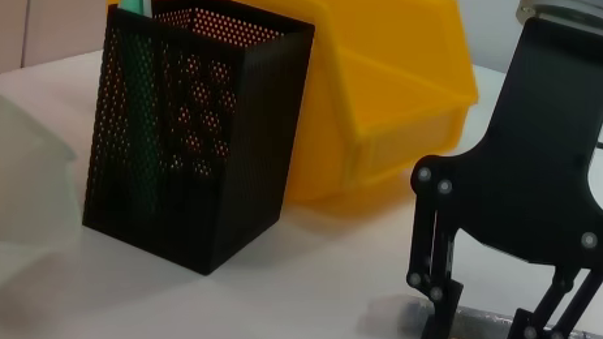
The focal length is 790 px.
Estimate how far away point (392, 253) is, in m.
0.42
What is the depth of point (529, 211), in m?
0.28
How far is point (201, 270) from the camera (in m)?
0.36
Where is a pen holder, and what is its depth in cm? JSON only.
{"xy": [202, 82], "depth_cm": 34.4}
